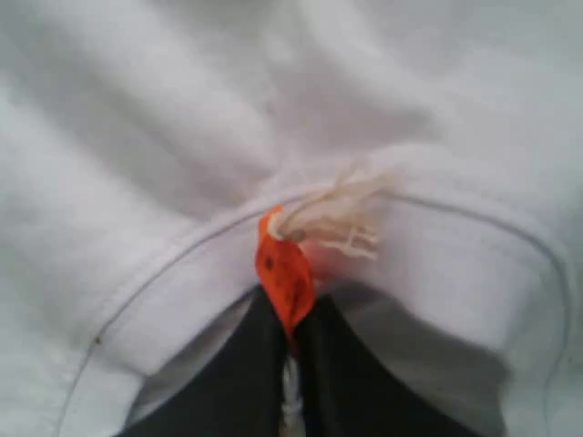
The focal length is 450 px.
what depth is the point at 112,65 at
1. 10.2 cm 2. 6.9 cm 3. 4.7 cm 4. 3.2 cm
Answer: 1
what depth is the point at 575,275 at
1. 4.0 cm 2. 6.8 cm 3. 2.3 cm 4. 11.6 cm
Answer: 4
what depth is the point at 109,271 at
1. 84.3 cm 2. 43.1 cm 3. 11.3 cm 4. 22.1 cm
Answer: 3
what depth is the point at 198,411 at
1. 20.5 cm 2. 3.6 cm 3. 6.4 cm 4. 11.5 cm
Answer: 3
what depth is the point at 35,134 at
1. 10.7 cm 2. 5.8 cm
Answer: 1
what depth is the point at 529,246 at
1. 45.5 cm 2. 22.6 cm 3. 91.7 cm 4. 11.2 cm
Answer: 4
